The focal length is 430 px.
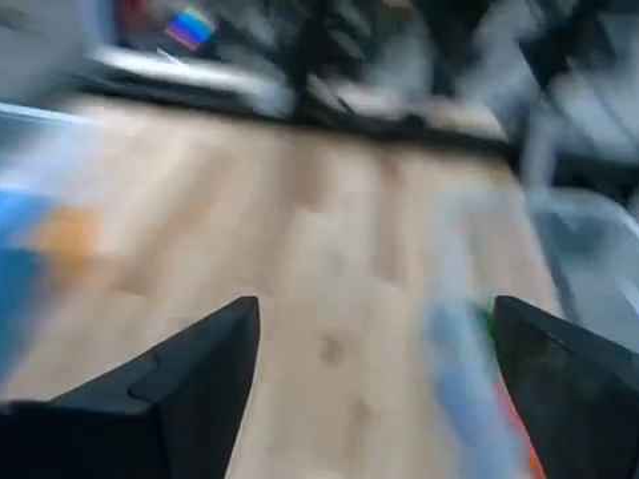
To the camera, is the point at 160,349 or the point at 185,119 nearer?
the point at 160,349

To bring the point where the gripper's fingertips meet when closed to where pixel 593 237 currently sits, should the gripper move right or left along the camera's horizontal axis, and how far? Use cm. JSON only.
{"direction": "right", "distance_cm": 23.3}

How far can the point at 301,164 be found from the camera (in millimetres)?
638

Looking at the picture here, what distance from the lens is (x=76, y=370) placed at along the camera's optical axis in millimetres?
379

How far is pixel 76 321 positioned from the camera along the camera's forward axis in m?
0.414

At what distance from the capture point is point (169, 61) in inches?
32.67

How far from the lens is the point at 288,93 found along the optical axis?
70.0 cm

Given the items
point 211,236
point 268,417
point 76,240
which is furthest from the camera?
point 211,236

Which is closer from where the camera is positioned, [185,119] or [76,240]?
[76,240]

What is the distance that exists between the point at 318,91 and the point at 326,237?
0.287 m

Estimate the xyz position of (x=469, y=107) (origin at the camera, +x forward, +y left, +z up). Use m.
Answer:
(0.810, -0.286, 0.253)

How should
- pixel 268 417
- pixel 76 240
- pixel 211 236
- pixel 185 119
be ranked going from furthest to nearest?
pixel 185 119 > pixel 211 236 > pixel 76 240 > pixel 268 417

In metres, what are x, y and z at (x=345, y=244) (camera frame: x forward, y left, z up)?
(0.521, -0.032, -0.006)

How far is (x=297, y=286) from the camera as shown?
1.535 feet

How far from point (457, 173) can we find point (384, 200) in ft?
0.485

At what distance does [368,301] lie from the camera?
46.0 cm

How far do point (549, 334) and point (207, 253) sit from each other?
445 millimetres

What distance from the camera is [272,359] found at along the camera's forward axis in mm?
401

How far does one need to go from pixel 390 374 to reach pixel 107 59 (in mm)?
761

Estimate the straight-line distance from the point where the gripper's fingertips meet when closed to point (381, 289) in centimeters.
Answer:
37.1

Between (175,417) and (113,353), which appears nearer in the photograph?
(175,417)

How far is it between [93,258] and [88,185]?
133 millimetres

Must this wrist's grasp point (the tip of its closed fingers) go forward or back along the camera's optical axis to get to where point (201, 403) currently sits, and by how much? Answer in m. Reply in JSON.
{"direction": "back", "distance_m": 0.036}

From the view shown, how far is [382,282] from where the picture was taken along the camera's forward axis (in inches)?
18.91

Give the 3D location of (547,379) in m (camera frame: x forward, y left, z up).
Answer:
(0.080, -0.044, -0.027)

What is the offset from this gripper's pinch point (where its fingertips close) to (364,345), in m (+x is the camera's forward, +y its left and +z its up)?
(0.311, -0.028, -0.084)
